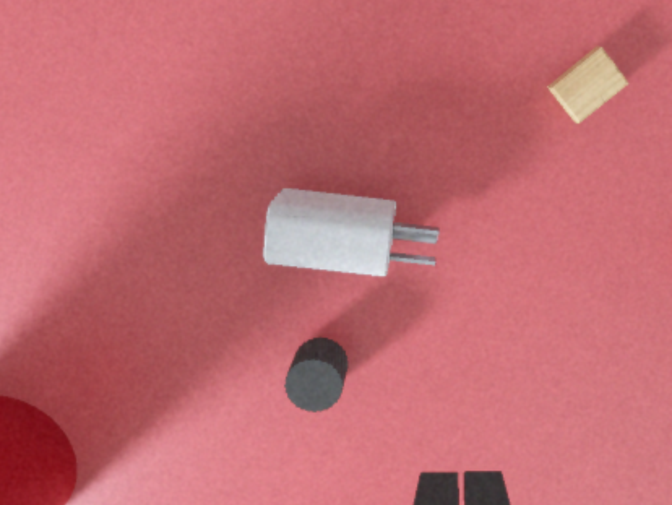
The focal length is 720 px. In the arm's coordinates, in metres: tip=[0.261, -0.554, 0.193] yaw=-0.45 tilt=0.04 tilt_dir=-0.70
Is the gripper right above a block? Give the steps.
Block: pixel (588, 85)
Where the gripper would land: (440, 229)
Error right in the picture ≈ 0.059 m
Error up in the picture ≈ 0.061 m
Picture right, in the arm's axes = (cos(yaw), sin(yaw)) = (cos(-0.45), sin(-0.45)) = (0.900, -0.435)
Picture up, in the arm's axes = (-sin(yaw), cos(yaw)) = (0.435, 0.900)
Move = error right × picture right + error up × picture up = 0.059 × (0.900, -0.435) + 0.061 × (0.435, 0.900) = (0.080, 0.029) m
New position = tip + move = (0.261, -0.554) + (0.080, 0.029) = (0.341, -0.525) m
Length of the move = √(0.080² + 0.029²) = 0.085 m
Lined up (within 0.02 m)? 0.085 ≥ 0.02, so no
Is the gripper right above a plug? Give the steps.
Plug: pixel (340, 233)
Where the gripper would land: (440, 229)
Error right in the picture ≈ -0.039 m
Error up in the picture ≈ 0.010 m
Picture right, in the arm's axes = (cos(yaw), sin(yaw)) = (cos(-0.45), sin(-0.45)) = (0.900, -0.435)
Picture up, in the arm's axes = (-sin(yaw), cos(yaw)) = (0.435, 0.900)
Move = error right × picture right + error up × picture up = -0.039 × (0.900, -0.435) + 0.010 × (0.435, 0.900) = (-0.031, 0.026) m
New position = tip + move = (0.261, -0.554) + (-0.031, 0.026) = (0.230, -0.528) m
Length of the move = √((-0.031)² + 0.026²) = 0.040 m
Lined up (within 0.02 m)? 0.040 ≥ 0.02, so no
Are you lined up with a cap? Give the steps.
Cap: pixel (317, 375)
Where the gripper would land: (440, 229)
Error right in the picture ≈ -0.054 m
Error up in the picture ≈ -0.056 m
Picture right, in the arm's axes = (cos(yaw), sin(yaw)) = (cos(-0.45), sin(-0.45)) = (0.900, -0.435)
Picture up, in the arm's axes = (-sin(yaw), cos(yaw)) = (0.435, 0.900)
Move = error right × picture right + error up × picture up = -0.054 × (0.900, -0.435) + (-0.056) × (0.435, 0.900) = (-0.073, -0.027) m
New position = tip + move = (0.261, -0.554) + (-0.073, -0.027) = (0.188, -0.581) m
Length of the move = √((-0.073)² + (-0.027)²) = 0.078 m
Lined up (within 0.02 m)? 0.078 ≥ 0.02, so no
